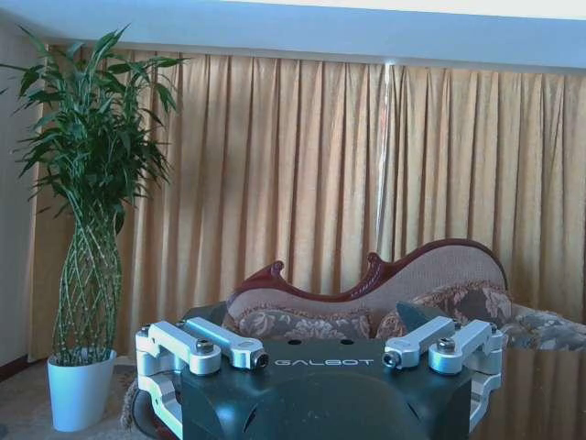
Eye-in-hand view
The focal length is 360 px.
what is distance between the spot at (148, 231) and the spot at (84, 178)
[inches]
The distance from the spot at (148, 231) to the spot at (84, 178) is 32.1 in.
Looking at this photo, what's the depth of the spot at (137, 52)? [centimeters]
The spot at (137, 52) has a depth from the camera of 263.7 cm.
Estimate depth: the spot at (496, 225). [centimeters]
From the lens, the spot at (496, 225) is about 271.7 cm away.
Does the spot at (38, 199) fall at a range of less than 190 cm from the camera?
no
